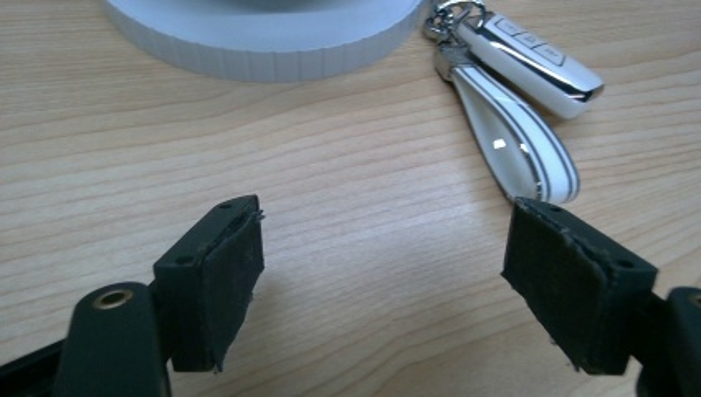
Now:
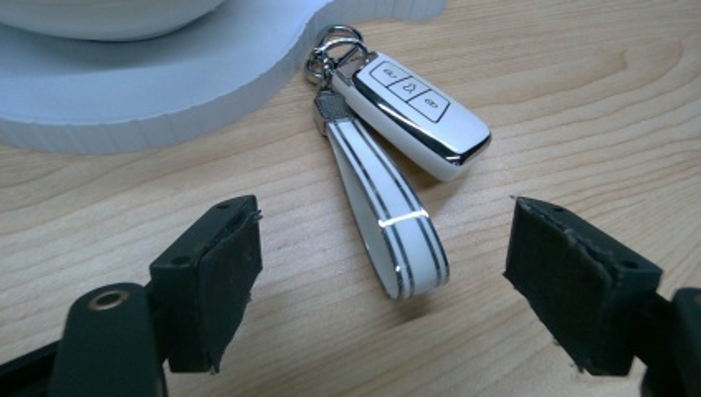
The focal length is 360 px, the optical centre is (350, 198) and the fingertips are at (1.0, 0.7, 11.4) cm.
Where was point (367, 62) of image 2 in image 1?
[488, 18]
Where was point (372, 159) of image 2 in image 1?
[502, 96]
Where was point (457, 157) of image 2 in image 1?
[580, 96]
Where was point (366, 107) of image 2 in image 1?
[493, 52]
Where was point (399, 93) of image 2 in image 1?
[523, 41]
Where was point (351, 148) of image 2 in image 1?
[479, 85]
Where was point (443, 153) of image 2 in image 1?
[569, 90]
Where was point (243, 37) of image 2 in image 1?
out of view
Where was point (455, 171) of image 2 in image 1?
[578, 107]
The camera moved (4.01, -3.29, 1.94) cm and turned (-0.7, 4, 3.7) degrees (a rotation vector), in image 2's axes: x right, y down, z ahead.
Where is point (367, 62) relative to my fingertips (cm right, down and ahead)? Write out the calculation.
Match in image 1: (488, 18)
Lens distortion: small
With the camera's turn undone = (488, 18) rotated by (0.7, -4, -3.7) degrees = (449, 9)
Disparity in x = 449 - 367 = 82 px
Pixels from centre = 449 - 350 = 99 px
Depth = (focal length * move right - pixels from centre * move ahead) / disparity = (360 * 4.01 - 99 * 1.94) / 82 = (1443.6 - 192.06) / 82 = 1251.54 / 82 = 15.3 cm
Right of the camera = (x - centre x) * depth / focal length = (367 - 350) * 15.3 / 360 = 0.7 cm
Down from the camera = (y - centre y) * depth / focal length = (62 - 198) * 15.3 / 360 = -5.8 cm
Offset = (right, down, depth) - fingertips = (0.7, -5.8, 15.3) - (1.0, 0.7, 11.4) = (-0.3, -6.5, 3.9) cm
If I closed now, would that point be between the fingertips? no
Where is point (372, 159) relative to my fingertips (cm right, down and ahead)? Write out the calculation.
Match in image 1: (502, 96)
Lens distortion: small
With the camera's turn undone = (502, 96) rotated by (0.7, -4, -3.7) degrees = (467, 85)
Disparity in x = 467 - 372 = 95 px
Pixels from centre = 467 - 350 = 117 px
Depth = (focal length * move right - pixels from centre * move ahead) / disparity = (360 * 4.01 - 117 * 1.94) / 95 = (1443.6 - 226.98) / 95 = 1216.62 / 95 = 12.8 cm
Right of the camera = (x - centre x) * depth / focal length = (372 - 350) * 12.8 / 360 = 0.8 cm
Down from the camera = (y - centre y) * depth / focal length = (159 - 198) * 12.8 / 360 = -1.4 cm
Offset = (right, down, depth) - fingertips = (0.8, -1.4, 12.8) - (1.0, 0.7, 11.4) = (-0.2, -2.1, 1.4) cm
If I closed now, would that point be between the fingertips? no
